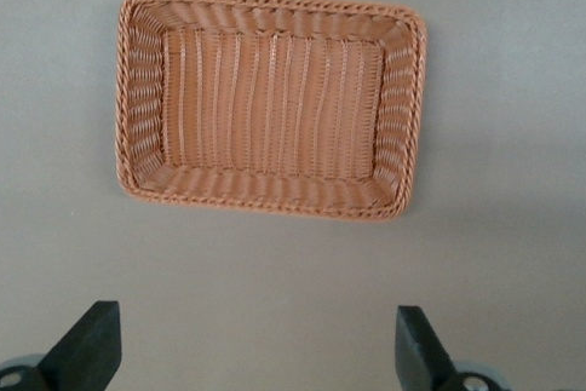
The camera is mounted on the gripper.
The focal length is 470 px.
Prompt: how far ahead along the gripper direction is the brown wicker basket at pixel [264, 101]
Response: roughly 0.437 m

Prompt: From the hand camera, give the brown wicker basket's vertical offset from the gripper centerline.
Response: up 0.091 m

